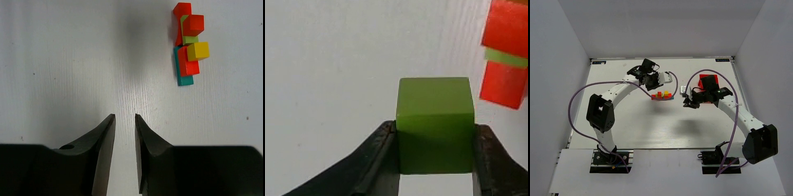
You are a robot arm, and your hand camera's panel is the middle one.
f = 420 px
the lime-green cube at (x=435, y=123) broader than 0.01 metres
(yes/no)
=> Yes
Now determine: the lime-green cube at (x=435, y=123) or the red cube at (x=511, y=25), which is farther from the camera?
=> red cube
